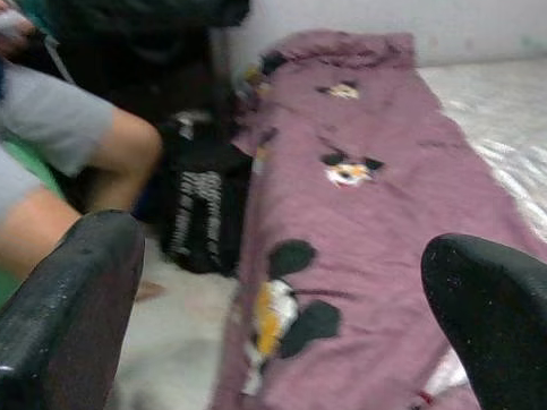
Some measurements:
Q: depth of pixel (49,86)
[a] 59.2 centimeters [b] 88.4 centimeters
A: [b]
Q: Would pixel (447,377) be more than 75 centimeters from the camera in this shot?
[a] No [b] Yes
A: [a]
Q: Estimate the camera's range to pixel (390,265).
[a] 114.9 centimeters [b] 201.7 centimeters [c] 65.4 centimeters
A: [c]
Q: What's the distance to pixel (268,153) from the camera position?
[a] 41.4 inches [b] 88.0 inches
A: [a]
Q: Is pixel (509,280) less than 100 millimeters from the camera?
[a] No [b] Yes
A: [b]
